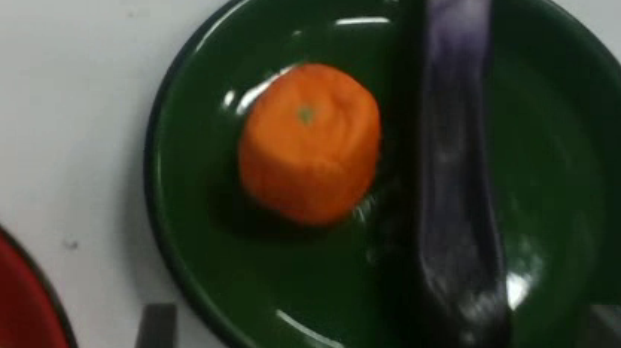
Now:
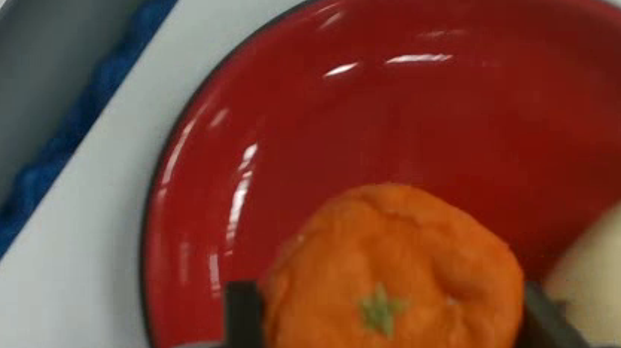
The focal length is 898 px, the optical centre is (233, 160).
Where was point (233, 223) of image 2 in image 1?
out of view
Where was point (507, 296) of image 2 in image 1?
moved
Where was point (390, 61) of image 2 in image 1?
out of view
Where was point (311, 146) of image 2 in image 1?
out of view
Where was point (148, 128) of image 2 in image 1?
out of view
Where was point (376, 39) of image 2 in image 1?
out of view
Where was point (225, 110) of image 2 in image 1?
out of view
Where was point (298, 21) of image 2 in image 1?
out of view
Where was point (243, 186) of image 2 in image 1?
out of view
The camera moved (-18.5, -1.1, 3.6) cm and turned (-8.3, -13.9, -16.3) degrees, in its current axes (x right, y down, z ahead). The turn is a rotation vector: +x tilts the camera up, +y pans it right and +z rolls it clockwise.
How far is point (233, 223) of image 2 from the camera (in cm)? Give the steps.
In image 1: out of view, so can't triangulate
Estimated depth ≈ 37.8 cm
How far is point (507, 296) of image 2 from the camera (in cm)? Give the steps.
In image 1: it moved, so can't triangulate
Estimated depth ≈ 16.2 cm
